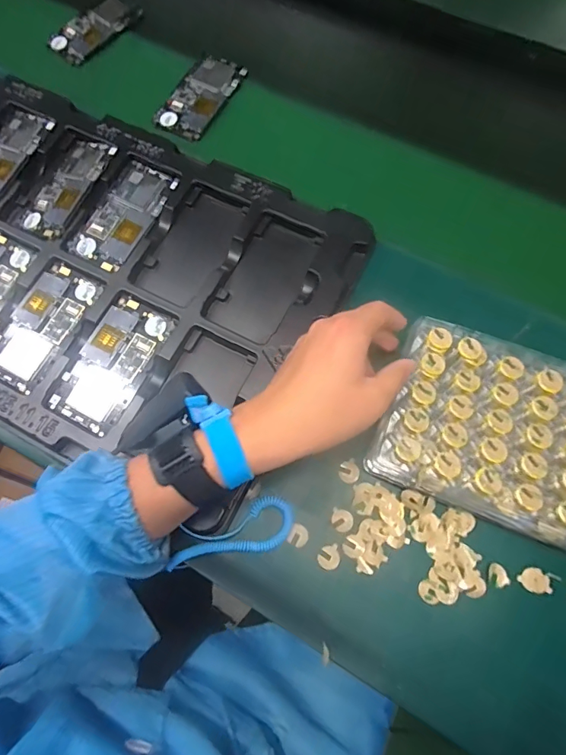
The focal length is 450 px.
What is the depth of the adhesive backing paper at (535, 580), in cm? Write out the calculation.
Endpoints: (516, 579), (551, 579)
Real size ≈ 2.8 cm
Apparent size = 551 - 516 = 35 px
Distance = focal length × real size / apparent size = 450 × 2.8 / 35 = 36.0 cm
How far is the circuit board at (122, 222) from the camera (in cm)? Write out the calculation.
Endpoints: (155, 168), (89, 260)
Real size ≈ 11.8 cm
Apparent size = √((155 - 89)² + (260 - 168)²) = 113 px
Distance = focal length × real size / apparent size = 450 × 11.8 / 113 = 47.0 cm
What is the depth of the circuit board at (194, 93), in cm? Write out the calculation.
Endpoints: (227, 60), (172, 132)
Real size ≈ 11.0 cm
Apparent size = √((227 - 172)² + (132 - 60)²) = 91 px
Distance = focal length × real size / apparent size = 450 × 11.0 / 91 = 54.4 cm
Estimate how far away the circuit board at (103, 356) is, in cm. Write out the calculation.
Endpoints: (150, 306), (73, 424)
Real size ≈ 13.2 cm
Apparent size = √((150 - 73)² + (424 - 306)²) = 141 px
Distance = focal length × real size / apparent size = 450 × 13.2 / 141 = 42.1 cm
